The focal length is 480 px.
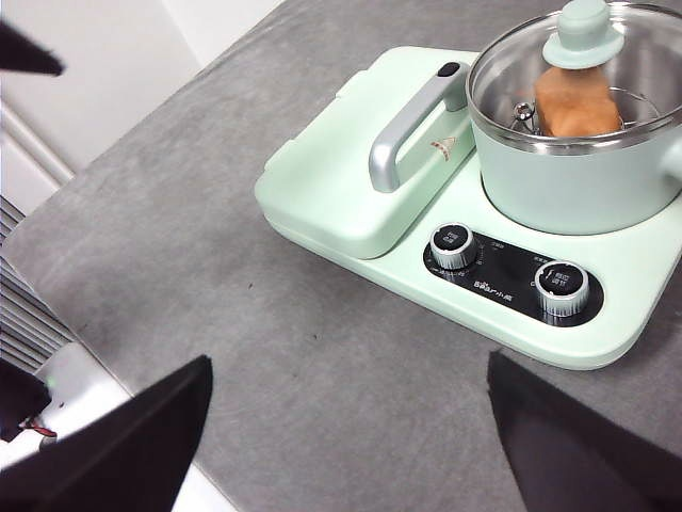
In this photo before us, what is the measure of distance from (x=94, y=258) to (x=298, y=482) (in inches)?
17.48

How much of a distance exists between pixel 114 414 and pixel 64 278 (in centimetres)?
64.2

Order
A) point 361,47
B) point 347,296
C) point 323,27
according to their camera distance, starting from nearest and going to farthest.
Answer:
point 347,296, point 361,47, point 323,27

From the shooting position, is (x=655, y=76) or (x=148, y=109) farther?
(x=148, y=109)

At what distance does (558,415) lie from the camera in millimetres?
88

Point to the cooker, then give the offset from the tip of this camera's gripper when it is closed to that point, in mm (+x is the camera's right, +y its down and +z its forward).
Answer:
(501, 309), offset (107, 10, 219)

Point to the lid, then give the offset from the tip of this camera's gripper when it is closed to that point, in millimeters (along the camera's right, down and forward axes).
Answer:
(581,75), offset (155, -151, 202)

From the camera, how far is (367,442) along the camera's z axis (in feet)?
1.217

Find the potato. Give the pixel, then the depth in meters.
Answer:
(575, 101), 0.325 meters

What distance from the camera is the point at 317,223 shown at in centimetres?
41.9

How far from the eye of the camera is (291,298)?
1.599 feet

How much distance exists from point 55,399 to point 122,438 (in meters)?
0.525

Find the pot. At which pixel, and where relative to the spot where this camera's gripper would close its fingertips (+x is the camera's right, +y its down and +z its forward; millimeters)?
[581, 176], offset (149, -80, 190)

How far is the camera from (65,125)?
4.546ft

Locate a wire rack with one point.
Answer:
(522, 112)

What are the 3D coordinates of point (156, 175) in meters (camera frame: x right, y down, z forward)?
(-0.293, -0.120, 0.730)

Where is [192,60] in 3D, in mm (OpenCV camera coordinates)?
(-513, -635, 1578)

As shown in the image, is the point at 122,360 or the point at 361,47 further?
the point at 361,47

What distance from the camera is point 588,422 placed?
86 millimetres

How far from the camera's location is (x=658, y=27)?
0.336 metres

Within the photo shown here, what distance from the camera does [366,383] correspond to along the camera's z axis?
15.81 inches

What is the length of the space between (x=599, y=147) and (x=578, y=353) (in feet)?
0.422
